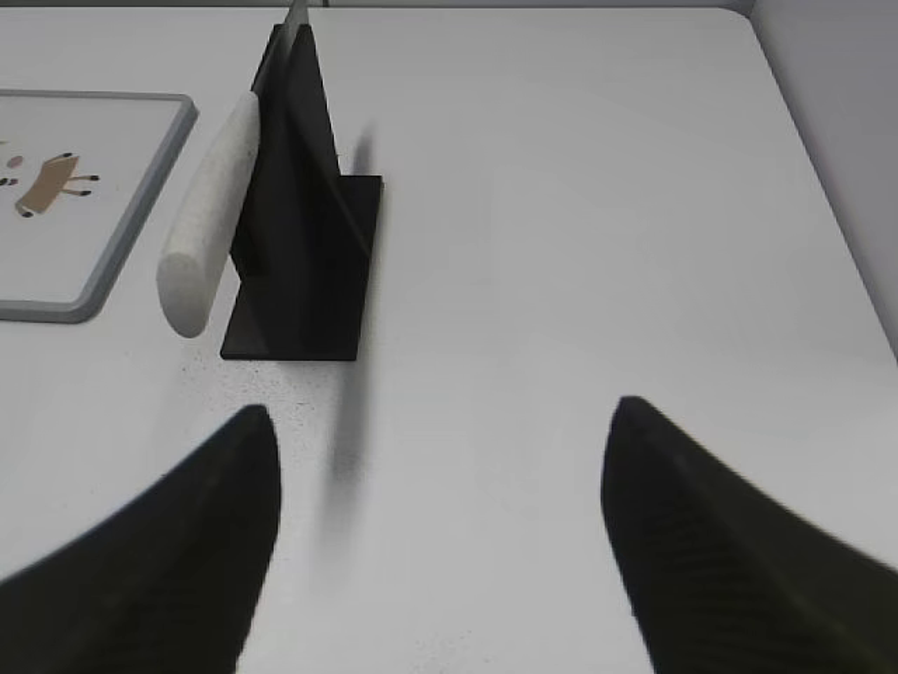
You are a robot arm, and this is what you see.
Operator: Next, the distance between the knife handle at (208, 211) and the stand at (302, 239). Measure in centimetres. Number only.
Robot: 11.6
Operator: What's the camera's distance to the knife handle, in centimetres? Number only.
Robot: 26.8
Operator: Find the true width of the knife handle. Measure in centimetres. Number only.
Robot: 2.3
